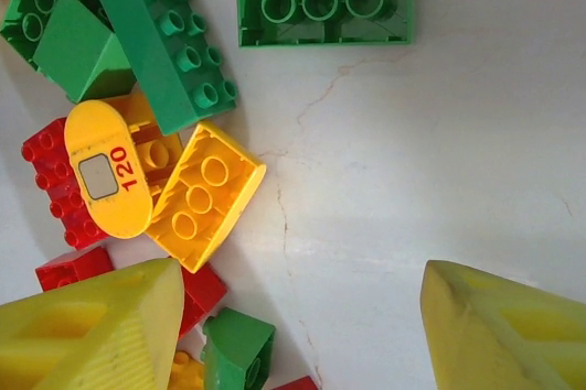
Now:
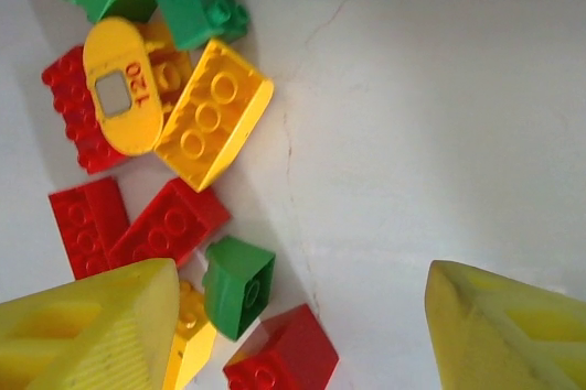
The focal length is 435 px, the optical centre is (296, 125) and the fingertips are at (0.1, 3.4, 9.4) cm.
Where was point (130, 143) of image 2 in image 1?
[120, 228]
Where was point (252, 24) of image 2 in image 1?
[240, 99]
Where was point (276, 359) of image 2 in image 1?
out of view
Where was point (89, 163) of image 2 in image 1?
[77, 241]
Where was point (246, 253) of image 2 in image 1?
[245, 329]
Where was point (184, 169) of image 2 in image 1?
[177, 251]
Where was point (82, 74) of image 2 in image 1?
[64, 152]
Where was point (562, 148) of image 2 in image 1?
[565, 232]
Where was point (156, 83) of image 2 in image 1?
[142, 165]
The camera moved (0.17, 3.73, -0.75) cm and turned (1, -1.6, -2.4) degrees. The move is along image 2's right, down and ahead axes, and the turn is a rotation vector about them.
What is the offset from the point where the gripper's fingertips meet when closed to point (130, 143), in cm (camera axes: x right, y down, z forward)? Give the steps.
Match in image 1: (120, 228)
Lens distortion: small
With the camera's turn undone = (120, 228) rotated by (-1, 1.6, 2.4) degrees = (129, 228)
Disparity in y = 228 - 143 = 85 px
Pixels from centre = 228 - 125 = 103 px
Depth = (focal length × move down - pixels from centre × move ahead) / disparity = (435 × 3.73 - 103 × (-0.75)) / 85 = (1622.55 - (-77.25)) / 85 = 1699.8 / 85 = 20.0 cm
Right of the camera = (x - centre x) × depth / focal length = (130 - 296) × 20.0 / 435 = -7.6 cm
Down from the camera = (y - centre y) × depth / focal length = (143 - 125) × 20.0 / 435 = 0.8 cm
From the fingertips = (right, down, depth) - fingertips = (-7.6, 0.8, 20.0) - (0.1, 3.4, 9.4) = (-7.7, -2.6, 10.6) cm
Between the fingers? no
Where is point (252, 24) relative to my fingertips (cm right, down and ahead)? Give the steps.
Match in image 1: (240, 99)
Lens distortion: small
With the camera's turn undone = (240, 99) rotated by (-1, 1.6, 2.4) degrees = (253, 105)
Disparity in y = 105 - 24 = 81 px
Pixels from centre = 105 - 125 = -20 px
Depth = (focal length × move down - pixels from centre × move ahead) / disparity = (435 × 3.73 - (-20) × (-0.75)) / 81 = (1622.55 - 15) / 81 = 1607.55 / 81 = 19.8 cm
Right of the camera = (x - centre x) × depth / focal length = (252 - 296) × 19.8 / 435 = -2.0 cm
Down from the camera = (y - centre y) × depth / focal length = (24 - 125) × 19.8 / 435 = -4.6 cm
From the fingertips = (right, down, depth) - fingertips = (-2.0, -4.6, 19.8) - (0.1, 3.4, 9.4) = (-2.1, -8.0, 10.4) cm
Between the fingers? no
